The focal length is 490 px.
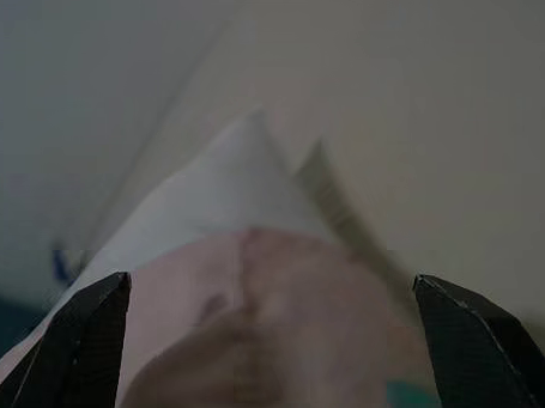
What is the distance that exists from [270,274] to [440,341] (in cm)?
5.8

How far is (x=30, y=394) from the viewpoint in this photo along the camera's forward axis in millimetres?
67

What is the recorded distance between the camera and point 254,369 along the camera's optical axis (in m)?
0.11

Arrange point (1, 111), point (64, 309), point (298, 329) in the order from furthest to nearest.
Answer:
point (1, 111)
point (298, 329)
point (64, 309)

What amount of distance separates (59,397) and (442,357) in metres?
0.07

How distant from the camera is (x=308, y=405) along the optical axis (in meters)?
0.10

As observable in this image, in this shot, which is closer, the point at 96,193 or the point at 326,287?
the point at 326,287

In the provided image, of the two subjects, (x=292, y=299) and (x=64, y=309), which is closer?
(x=64, y=309)

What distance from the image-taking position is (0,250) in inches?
38.10

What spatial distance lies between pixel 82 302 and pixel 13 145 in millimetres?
880

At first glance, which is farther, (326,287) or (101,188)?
(101,188)

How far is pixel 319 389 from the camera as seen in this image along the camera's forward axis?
108 mm

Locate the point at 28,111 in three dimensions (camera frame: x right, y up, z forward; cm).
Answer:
(-42.7, 16.2, 82.4)

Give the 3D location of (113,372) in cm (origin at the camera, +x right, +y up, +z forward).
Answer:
(-3.0, -3.2, 8.9)

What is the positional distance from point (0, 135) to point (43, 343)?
0.89 m

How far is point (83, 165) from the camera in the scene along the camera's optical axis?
34.87 inches

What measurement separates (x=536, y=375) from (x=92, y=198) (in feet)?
3.04

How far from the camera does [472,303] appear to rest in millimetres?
92

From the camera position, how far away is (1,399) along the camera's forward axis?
0.07 metres

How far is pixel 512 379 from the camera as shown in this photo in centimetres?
7.7

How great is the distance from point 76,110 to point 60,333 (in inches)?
32.97

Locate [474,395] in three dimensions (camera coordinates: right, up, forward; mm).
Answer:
(35, -34, 87)

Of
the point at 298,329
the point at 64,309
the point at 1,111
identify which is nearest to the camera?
the point at 64,309
